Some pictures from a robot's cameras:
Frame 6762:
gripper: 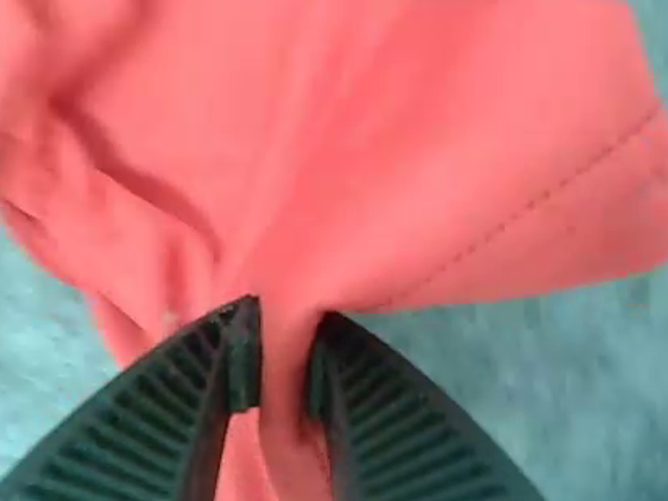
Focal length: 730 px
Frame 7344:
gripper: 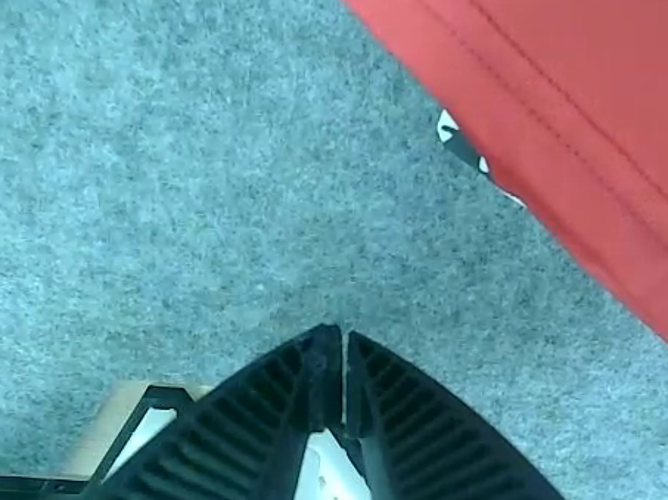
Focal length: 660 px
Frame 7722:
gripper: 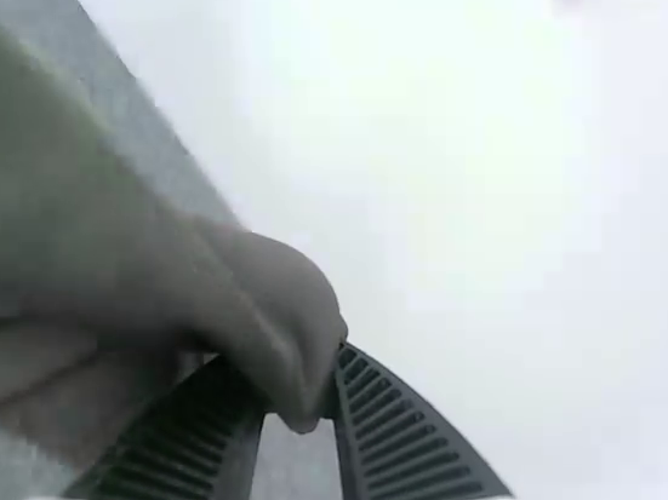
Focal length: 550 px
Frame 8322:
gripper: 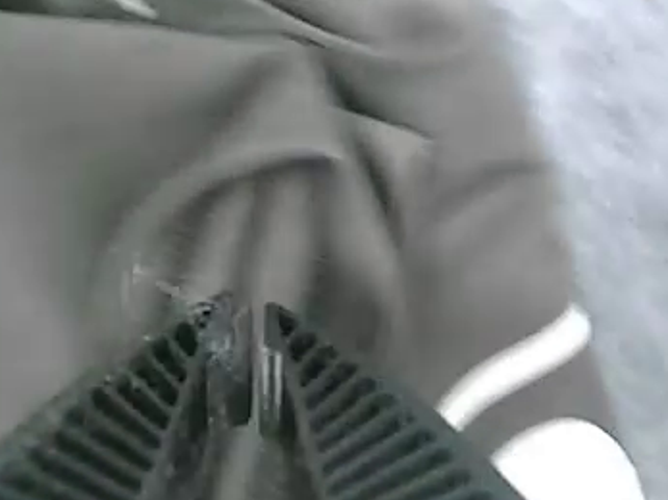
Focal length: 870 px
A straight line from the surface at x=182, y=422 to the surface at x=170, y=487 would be 8 millimeters long.
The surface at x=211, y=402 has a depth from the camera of 118 millimeters.
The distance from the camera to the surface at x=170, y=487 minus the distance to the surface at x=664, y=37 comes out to -87 millimeters.
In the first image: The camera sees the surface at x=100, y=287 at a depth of 196 millimeters.
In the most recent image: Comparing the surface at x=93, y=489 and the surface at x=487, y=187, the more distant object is the surface at x=487, y=187.
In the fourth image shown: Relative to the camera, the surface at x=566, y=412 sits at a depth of 182 millimeters.
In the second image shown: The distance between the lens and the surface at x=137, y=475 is 92 millimeters.
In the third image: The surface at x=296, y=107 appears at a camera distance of 502 millimeters.
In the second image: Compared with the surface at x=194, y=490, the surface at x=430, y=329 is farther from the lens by 138 millimeters.
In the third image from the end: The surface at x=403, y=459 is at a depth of 96 millimeters.
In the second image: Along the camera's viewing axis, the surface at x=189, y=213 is 218 millimeters out.
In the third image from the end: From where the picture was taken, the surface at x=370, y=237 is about 215 millimeters away.
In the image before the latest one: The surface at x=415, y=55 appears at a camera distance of 450 millimeters.
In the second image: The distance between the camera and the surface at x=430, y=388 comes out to 112 millimeters.
